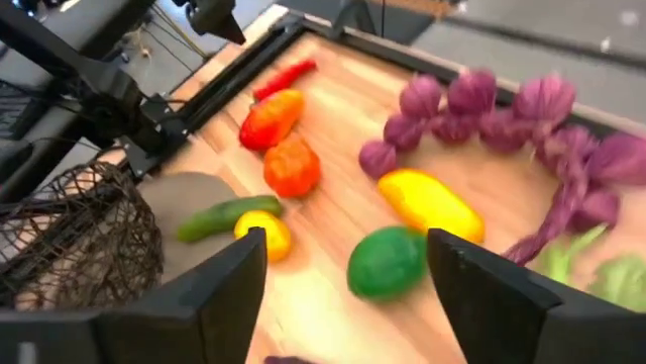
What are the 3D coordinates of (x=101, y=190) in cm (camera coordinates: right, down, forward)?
(-38.9, 1.0, 57.9)

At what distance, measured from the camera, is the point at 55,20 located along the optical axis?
830mm

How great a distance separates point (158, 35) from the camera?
10.191 ft

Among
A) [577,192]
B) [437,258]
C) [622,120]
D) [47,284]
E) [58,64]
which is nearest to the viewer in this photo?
[437,258]

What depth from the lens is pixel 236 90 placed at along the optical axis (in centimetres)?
63.6

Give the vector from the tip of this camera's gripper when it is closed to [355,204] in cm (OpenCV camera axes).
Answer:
(3.5, 0.6, 30.0)

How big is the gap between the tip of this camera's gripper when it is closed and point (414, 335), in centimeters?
24.9

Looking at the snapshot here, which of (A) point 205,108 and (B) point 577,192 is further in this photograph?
(A) point 205,108

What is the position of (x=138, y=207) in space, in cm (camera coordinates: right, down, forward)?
(-23.7, 3.0, 42.7)

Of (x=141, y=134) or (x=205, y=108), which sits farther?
(x=205, y=108)

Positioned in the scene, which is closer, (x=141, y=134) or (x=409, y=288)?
(x=409, y=288)

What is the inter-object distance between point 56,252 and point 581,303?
0.744 meters

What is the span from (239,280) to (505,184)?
353 millimetres

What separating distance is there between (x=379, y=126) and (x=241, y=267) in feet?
1.340

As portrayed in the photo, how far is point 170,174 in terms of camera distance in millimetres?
586

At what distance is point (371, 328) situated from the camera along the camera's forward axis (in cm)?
32.7

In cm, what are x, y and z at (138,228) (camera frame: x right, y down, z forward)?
(-22.9, 5.4, 41.1)

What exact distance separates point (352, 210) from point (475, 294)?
32.7cm

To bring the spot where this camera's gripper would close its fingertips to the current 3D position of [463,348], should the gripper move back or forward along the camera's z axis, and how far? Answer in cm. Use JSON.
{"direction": "back", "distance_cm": 2.4}

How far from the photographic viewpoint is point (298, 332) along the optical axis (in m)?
0.354

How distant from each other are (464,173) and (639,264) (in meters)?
0.165

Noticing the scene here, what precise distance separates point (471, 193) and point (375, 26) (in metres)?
0.406

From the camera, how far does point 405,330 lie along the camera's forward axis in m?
0.315

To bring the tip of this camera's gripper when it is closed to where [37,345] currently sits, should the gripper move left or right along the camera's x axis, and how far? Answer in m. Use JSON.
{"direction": "left", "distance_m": 0.041}

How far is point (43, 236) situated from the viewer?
57.6 cm

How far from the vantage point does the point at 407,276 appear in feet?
0.959

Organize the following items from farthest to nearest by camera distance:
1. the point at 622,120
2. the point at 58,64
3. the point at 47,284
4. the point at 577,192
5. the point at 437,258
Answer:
the point at 47,284, the point at 58,64, the point at 622,120, the point at 577,192, the point at 437,258
